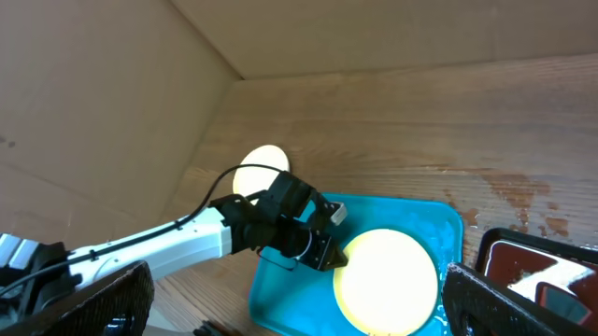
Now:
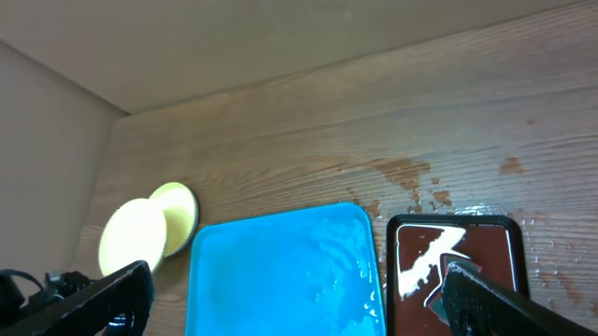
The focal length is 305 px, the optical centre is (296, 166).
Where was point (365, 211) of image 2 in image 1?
[460, 216]
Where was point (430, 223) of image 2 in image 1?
[536, 248]
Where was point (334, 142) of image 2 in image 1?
[441, 141]
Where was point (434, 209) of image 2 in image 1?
[542, 235]
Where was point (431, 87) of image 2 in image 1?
[574, 105]
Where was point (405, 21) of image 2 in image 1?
[563, 27]
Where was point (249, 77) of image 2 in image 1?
[366, 62]
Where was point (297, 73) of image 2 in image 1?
[417, 67]
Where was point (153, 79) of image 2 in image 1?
[277, 50]
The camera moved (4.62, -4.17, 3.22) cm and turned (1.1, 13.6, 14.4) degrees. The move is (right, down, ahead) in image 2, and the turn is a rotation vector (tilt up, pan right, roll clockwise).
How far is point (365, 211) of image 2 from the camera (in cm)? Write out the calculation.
Match in image 1: (460, 216)
Lens distortion: small
With the camera's turn undone = (460, 216) rotated by (-1.1, -13.6, -14.4) degrees = (384, 187)
Disparity in y = 187 - 211 = -24 px
Pixels from centre = 187 - 166 = 21 px
Depth = (focal length * move down - pixels from centre * move ahead) / disparity = (305 * (-4.17) - 21 * 3.22) / (-24) = (-1271.85 - 67.62) / (-24) = -1339.47 / (-24) = 55.8 cm
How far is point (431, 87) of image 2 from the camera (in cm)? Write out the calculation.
Match in image 1: (574, 105)
Lens distortion: small
With the camera's turn undone = (574, 105) rotated by (-1.1, -13.6, -14.4) degrees = (445, 71)
Disparity in y = 71 - 87 = -16 px
Pixels from centre = 71 - 166 = -95 px
Depth = (focal length * move down - pixels from centre * move ahead) / disparity = (305 * (-4.17) - (-95) * 3.22) / (-16) = (-1271.85 - (-305.9)) / (-16) = -965.95 / (-16) = 60.4 cm
